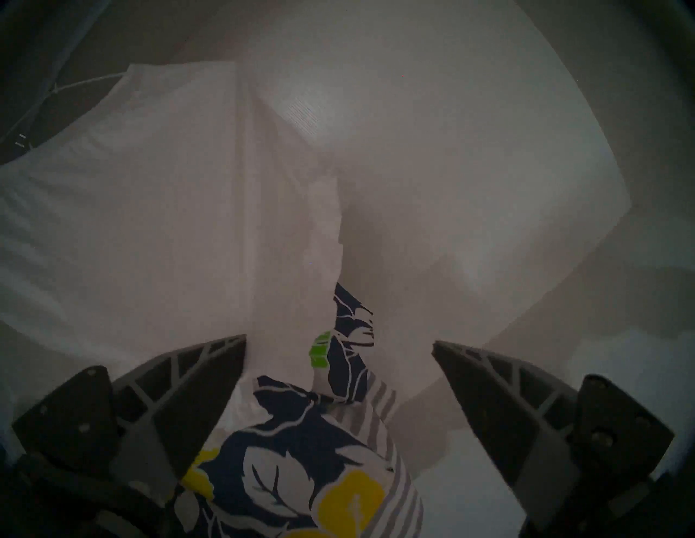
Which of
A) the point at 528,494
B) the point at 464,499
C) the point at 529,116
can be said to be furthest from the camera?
the point at 529,116

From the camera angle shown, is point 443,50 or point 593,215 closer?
point 443,50

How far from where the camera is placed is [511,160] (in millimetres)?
503

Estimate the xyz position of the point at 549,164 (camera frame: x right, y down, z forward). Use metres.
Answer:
(0.438, -0.223, 0.505)

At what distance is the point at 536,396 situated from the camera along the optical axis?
68 millimetres

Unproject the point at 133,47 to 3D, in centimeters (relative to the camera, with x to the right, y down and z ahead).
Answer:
(-32.8, -34.0, 29.8)

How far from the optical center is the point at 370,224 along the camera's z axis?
0.535m

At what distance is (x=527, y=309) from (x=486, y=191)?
0.317 m

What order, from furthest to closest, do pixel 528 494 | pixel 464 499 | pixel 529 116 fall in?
pixel 529 116, pixel 464 499, pixel 528 494

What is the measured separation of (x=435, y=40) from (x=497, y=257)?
460 millimetres

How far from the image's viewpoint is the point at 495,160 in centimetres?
50.3

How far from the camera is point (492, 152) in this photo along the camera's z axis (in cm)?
49.8

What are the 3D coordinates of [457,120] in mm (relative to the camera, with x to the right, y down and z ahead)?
(214, -285, 478)

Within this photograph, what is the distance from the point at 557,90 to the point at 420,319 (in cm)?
59.1

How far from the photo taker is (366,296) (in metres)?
0.582

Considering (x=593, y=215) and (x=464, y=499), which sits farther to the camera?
(x=593, y=215)

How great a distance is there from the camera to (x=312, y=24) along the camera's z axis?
41.5 centimetres

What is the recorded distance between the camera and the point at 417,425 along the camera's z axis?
0.611 metres

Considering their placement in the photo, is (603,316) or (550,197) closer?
(603,316)

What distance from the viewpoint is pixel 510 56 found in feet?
1.432

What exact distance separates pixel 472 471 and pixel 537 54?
33.30 inches

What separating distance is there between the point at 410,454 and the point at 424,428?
0.222 ft

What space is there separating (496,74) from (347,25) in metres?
0.303
